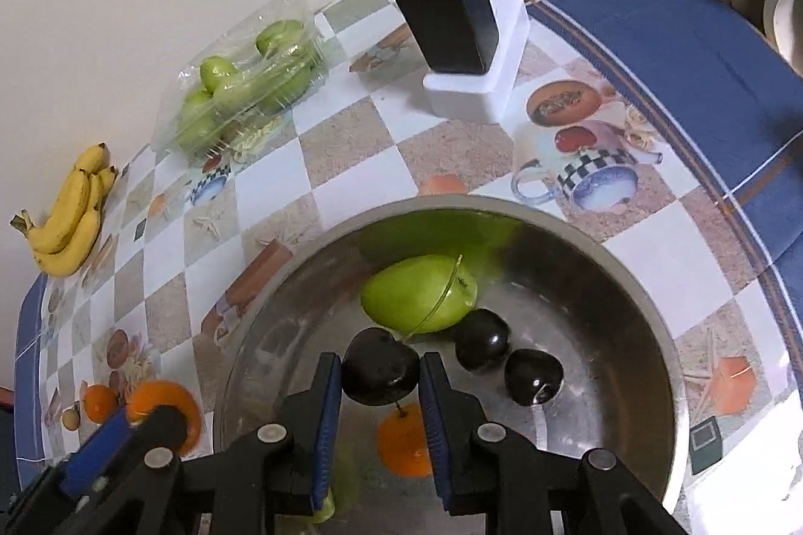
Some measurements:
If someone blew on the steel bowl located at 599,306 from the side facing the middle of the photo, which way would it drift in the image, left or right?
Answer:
right
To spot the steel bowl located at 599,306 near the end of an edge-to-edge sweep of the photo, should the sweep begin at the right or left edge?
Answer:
left
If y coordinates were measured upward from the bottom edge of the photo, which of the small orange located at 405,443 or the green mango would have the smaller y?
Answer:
the small orange
